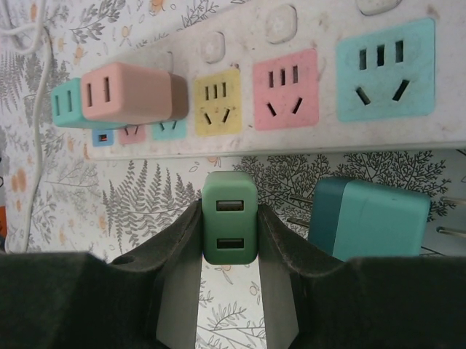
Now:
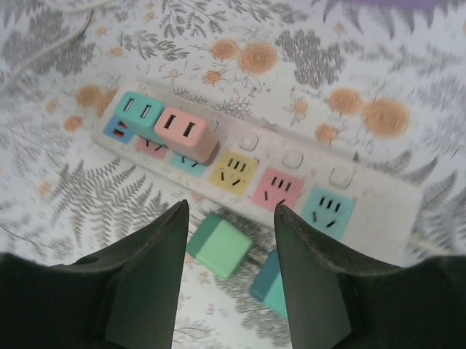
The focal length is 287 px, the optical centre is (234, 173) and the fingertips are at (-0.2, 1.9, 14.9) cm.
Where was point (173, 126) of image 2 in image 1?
[94, 98]
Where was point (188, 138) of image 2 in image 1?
[112, 101]
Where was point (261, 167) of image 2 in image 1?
[245, 72]
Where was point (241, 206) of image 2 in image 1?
[246, 145]
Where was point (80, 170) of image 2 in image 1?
[113, 191]
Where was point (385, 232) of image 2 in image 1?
out of view
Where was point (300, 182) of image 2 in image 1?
[310, 52]
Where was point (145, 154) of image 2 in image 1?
[130, 145]
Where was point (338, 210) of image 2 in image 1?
[404, 55]
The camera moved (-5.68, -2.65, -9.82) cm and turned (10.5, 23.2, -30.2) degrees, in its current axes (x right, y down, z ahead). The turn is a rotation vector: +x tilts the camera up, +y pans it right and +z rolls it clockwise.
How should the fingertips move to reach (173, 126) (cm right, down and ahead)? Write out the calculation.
Same point in image 1: (94, 98)
Lens distortion: small
With the camera's turn undone = (94, 98) rotated by (-10.5, -23.2, 30.2) degrees = (-7, 29)
Shift in x = -7 − 173 = -180 px
Pixels from centre = -7 − 234 = -241 px
Depth = (focal length × move right − pixels from centre × move ahead) ÷ shift = (287 × (-5.68) − (-241) × (-9.82)) ÷ (-180) = (-1630.16 − 2366.62) ÷ (-180) = -3996.78 ÷ (-180) = 22.2 cm
Right of the camera = (x − centre x) × depth ÷ focal length = (173 − 234) × 22.2 ÷ 287 = -4.7 cm
Down from the camera = (y − centre y) × depth ÷ focal length = (126 − 173) × 22.2 ÷ 287 = -3.6 cm
From the fingertips = (right, down, depth) − fingertips = (-4.7, -3.6, 22.2) − (-0.2, 1.9, 14.9) = (-4.5, -5.5, 7.3) cm
Between the fingers? no
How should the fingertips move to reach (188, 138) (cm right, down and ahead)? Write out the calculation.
Same point in image 1: (112, 101)
Lens distortion: small
With the camera's turn undone = (112, 101) rotated by (-10.5, -23.2, 30.2) degrees = (13, 46)
Shift in x = 13 − 188 = -175 px
Pixels from centre = 13 − 234 = -221 px
Depth = (focal length × move right − pixels from centre × move ahead) ÷ shift = (287 × (-5.68) − (-221) × (-9.82)) ÷ (-175) = (-1630.16 − 2170.22) ÷ (-175) = -3800.38 ÷ (-175) = 21.7 cm
Right of the camera = (x − centre x) × depth ÷ focal length = (188 − 234) × 21.7 ÷ 287 = -3.5 cm
Down from the camera = (y − centre y) × depth ÷ focal length = (138 − 173) × 21.7 ÷ 287 = -2.6 cm
From the fingertips = (right, down, depth) − fingertips = (-3.5, -2.6, 21.7) − (-0.2, 1.9, 14.9) = (-3.3, -4.5, 6.8) cm
Between the fingers? no
